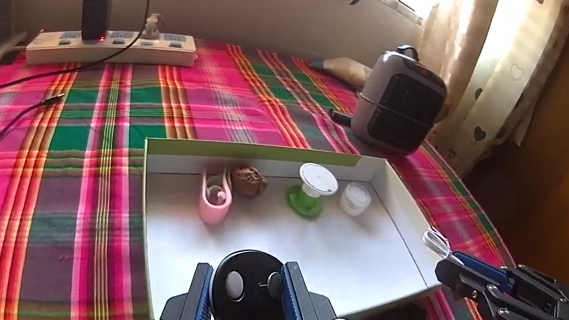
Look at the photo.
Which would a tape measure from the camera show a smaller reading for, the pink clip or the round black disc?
the round black disc

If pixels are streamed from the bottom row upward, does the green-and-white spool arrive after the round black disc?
yes

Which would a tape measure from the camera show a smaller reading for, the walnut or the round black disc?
the round black disc

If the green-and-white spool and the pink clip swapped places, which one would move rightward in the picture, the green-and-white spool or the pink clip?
the pink clip

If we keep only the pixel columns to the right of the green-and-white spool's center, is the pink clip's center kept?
no

